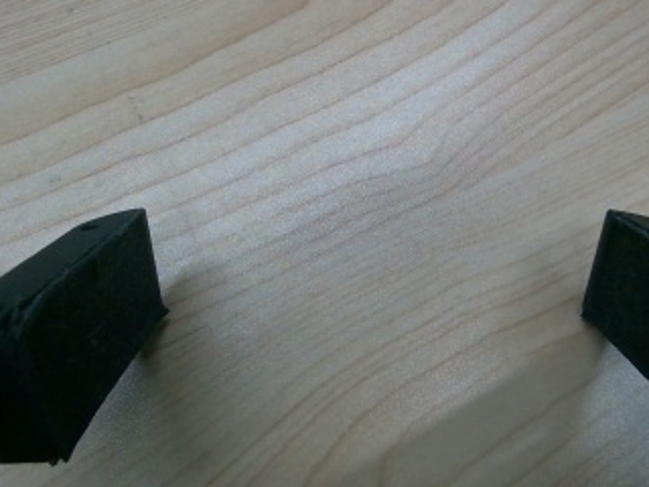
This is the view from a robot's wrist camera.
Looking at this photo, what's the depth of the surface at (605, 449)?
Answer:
3.9in.
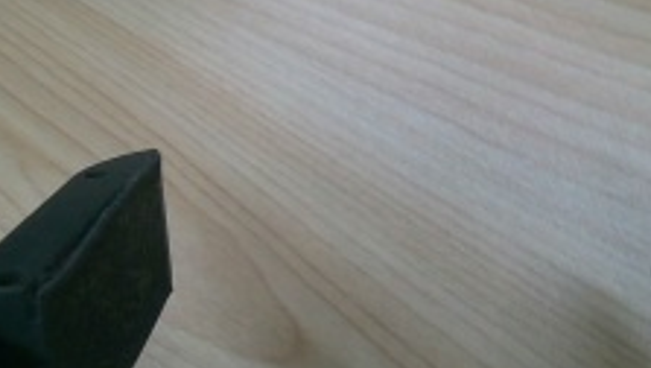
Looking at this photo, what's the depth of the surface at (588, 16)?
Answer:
5.4in.
